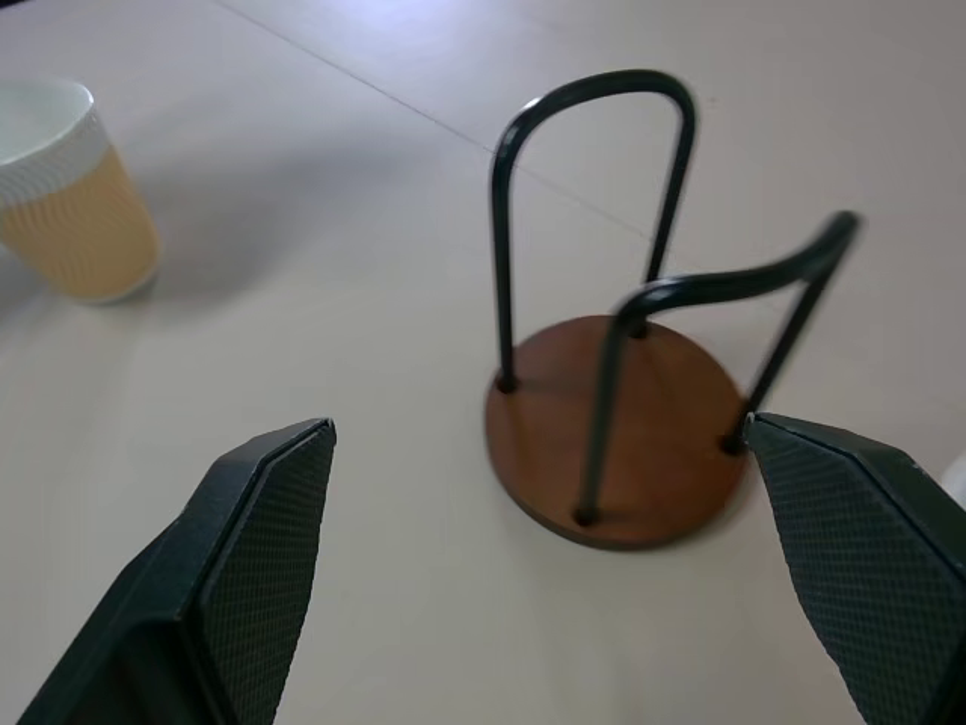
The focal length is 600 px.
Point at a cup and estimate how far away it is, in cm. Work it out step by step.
Pixel: (76, 219)
Edge pixels: (79, 85), (79, 299)
Apparent size = 299 - 85 = 214 px
Actual size ≈ 10.1 cm
Depth = focal length × actual size / apparent size = 600 × 10.1 / 214 = 28.3 cm
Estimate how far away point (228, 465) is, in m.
0.077
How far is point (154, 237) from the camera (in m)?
0.311
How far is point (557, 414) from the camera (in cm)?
23.5
